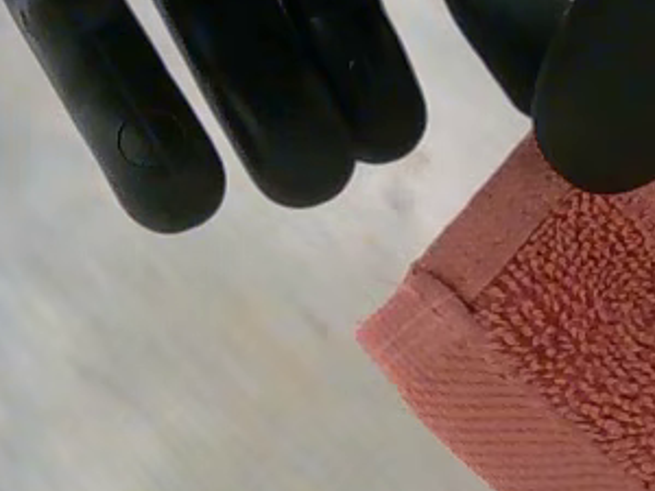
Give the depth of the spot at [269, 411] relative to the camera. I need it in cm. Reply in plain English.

Along the camera's viewing axis, the spot at [269, 411] is 57.1 cm out.

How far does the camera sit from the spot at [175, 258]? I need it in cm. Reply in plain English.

Relative to the camera, the spot at [175, 258] sits at a depth of 65.9 cm.

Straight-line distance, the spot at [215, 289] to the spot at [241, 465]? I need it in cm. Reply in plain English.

The distance separating the spot at [215, 289] and the spot at [241, 465] is roughly 13.4 cm.

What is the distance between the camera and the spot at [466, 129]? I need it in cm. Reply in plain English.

The camera sees the spot at [466, 129] at a depth of 61.1 cm.

